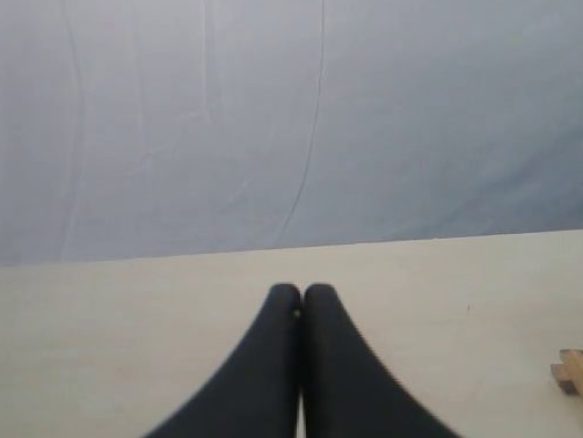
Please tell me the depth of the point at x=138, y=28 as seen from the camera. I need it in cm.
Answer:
76.6 cm
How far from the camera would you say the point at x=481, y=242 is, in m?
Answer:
0.701 m
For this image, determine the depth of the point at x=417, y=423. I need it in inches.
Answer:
2.8 in
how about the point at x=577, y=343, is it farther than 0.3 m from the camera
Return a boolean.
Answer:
true
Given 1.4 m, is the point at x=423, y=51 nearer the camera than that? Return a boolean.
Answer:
true
